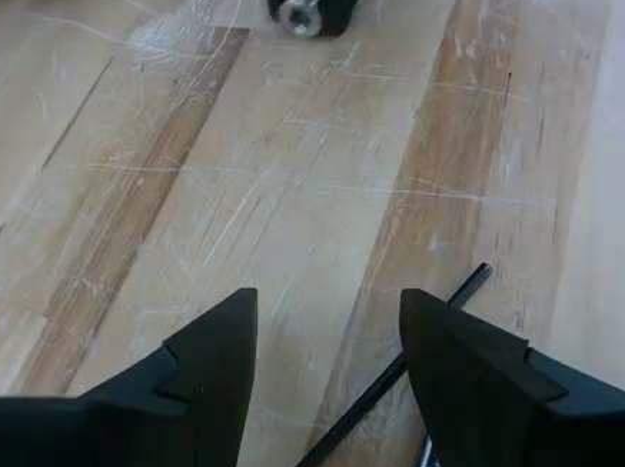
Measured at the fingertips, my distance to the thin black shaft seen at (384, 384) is 0.9 in.
